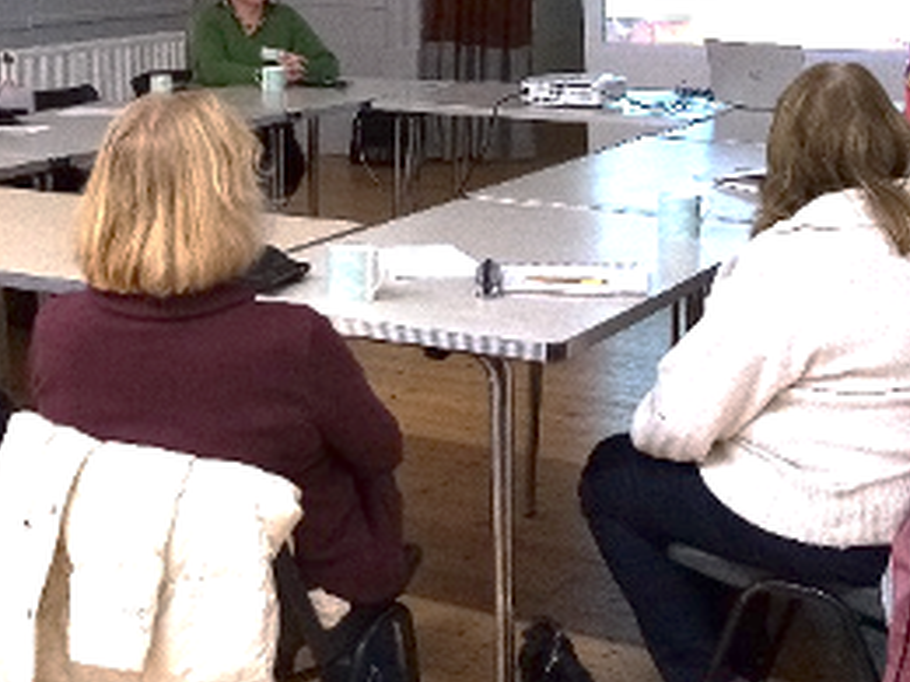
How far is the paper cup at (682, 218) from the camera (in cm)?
333.0
